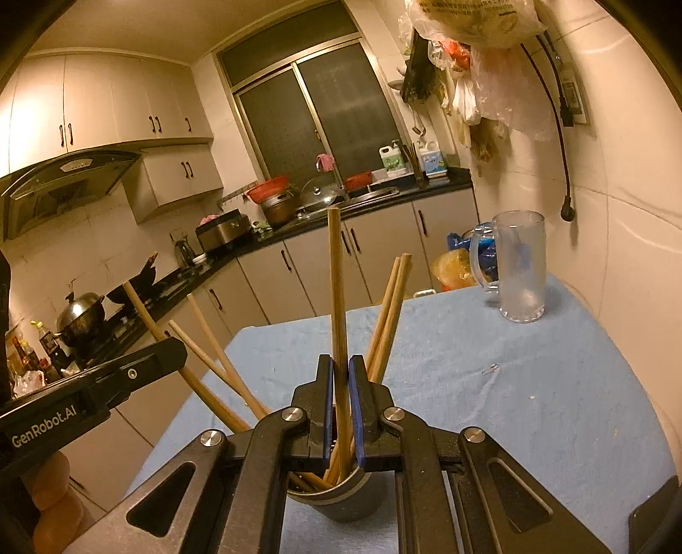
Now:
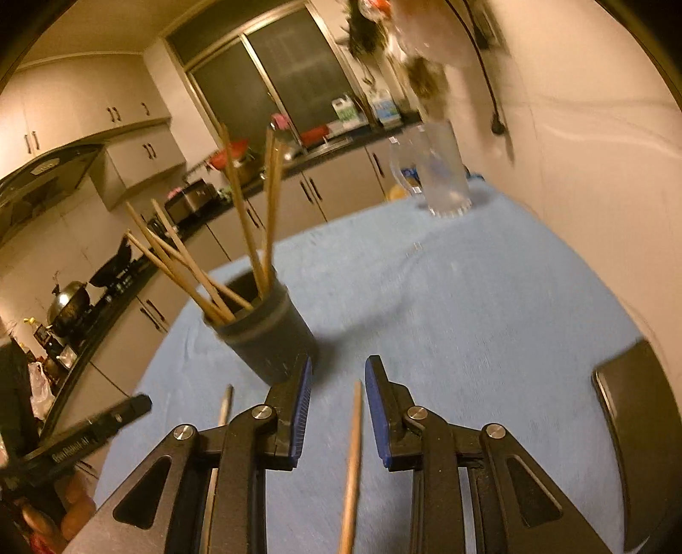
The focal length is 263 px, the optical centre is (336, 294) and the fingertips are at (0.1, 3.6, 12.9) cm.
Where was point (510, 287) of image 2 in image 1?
[583, 428]
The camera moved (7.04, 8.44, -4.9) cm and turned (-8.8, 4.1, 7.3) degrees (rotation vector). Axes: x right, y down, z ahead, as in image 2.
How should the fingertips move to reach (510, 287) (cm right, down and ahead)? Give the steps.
In image 1: (583, 428)
Lens distortion: too large to triangulate
Depth by eye ~ 22.6 cm
Right of the camera ~ 17.8 cm
Down from the camera ~ -0.8 cm
From the fingertips = (right, down, depth) - fingertips = (17.8, -0.8, 22.6) - (0.1, 3.6, 12.9) = (17.7, -4.4, 9.7) cm
If I closed now, would that point be between the fingertips? no
